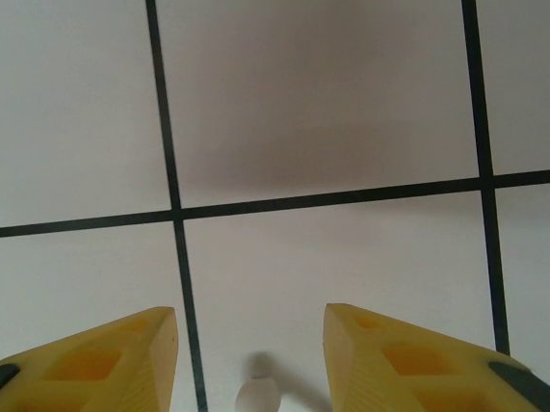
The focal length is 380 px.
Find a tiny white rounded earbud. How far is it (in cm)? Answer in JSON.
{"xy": [257, 396], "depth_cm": 12.7}
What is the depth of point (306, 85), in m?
0.124
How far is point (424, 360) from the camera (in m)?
0.070
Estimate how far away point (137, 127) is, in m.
0.135
